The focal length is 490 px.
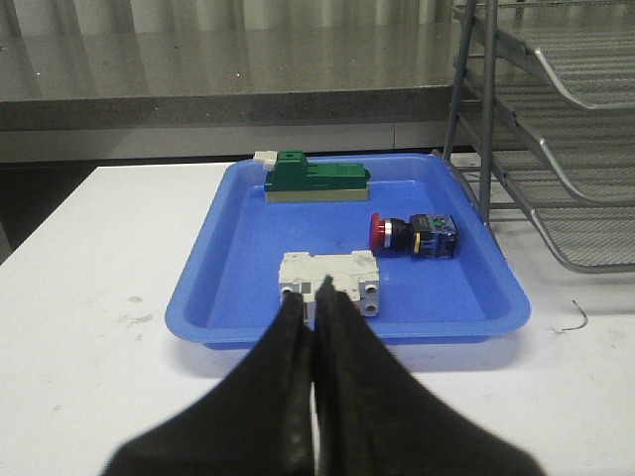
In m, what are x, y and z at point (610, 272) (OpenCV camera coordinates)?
(0.218, 0.042, 0.365)

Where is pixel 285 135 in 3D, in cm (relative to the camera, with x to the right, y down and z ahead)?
(-4.6, -11.2, 67.6)

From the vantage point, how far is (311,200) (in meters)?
0.560

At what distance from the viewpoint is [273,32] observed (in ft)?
3.715

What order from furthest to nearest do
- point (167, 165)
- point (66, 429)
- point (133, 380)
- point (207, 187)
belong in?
point (167, 165) > point (207, 187) > point (133, 380) > point (66, 429)

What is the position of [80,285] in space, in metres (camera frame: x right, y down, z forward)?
(-0.212, 0.062, 0.438)

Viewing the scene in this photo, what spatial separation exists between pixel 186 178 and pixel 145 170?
0.230 ft

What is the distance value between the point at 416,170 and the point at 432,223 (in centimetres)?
16.1

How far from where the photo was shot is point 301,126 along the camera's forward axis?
66.9cm

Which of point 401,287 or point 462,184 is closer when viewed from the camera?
point 401,287

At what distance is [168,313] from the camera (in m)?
0.351

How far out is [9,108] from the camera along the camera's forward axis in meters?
0.650

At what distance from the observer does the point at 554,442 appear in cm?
28.4

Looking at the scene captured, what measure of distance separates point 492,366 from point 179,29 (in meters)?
1.127

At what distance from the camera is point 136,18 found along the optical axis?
3.865 feet

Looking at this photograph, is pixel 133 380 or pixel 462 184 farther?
pixel 462 184

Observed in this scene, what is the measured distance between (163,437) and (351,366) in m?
0.034

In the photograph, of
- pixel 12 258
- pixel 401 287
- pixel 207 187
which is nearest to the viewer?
pixel 401 287

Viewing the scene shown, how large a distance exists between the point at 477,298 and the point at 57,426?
31.0cm

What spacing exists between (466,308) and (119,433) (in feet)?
0.855

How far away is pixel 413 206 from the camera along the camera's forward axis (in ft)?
1.784

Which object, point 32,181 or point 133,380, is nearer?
point 133,380

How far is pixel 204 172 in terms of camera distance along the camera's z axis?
65.9 cm
